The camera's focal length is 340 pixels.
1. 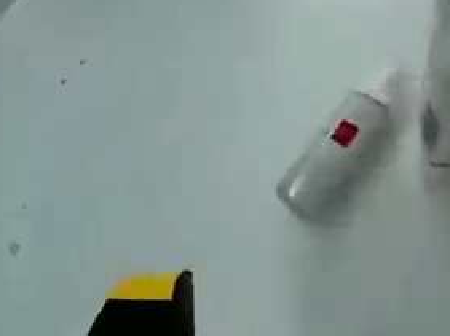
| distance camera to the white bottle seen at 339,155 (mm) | 186 |
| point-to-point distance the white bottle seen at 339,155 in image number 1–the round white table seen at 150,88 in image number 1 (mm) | 196 |
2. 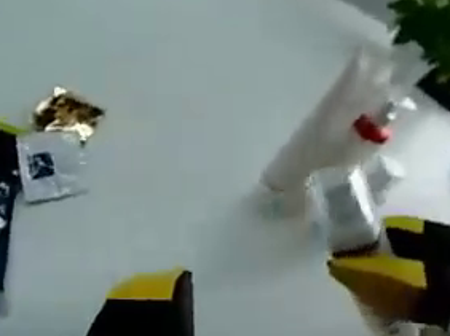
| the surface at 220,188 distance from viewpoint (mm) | 339 |
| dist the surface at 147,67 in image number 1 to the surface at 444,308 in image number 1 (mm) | 320 |
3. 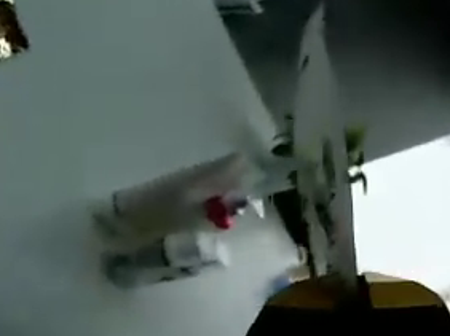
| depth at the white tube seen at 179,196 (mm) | 317 |
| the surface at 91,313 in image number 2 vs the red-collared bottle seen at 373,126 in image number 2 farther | red-collared bottle seen at 373,126 in image number 2 |
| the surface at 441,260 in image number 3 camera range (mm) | 1869 |
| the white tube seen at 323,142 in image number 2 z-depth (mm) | 283 |
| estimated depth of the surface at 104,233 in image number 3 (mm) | 347 |
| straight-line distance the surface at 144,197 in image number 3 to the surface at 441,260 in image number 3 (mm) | 2224 |
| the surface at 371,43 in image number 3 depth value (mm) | 2663 |
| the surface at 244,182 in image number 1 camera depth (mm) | 232 |
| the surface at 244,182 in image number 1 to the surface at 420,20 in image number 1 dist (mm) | 200 |
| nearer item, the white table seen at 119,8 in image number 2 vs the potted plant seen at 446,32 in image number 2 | white table |
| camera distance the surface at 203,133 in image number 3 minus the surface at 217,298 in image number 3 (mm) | 202 |
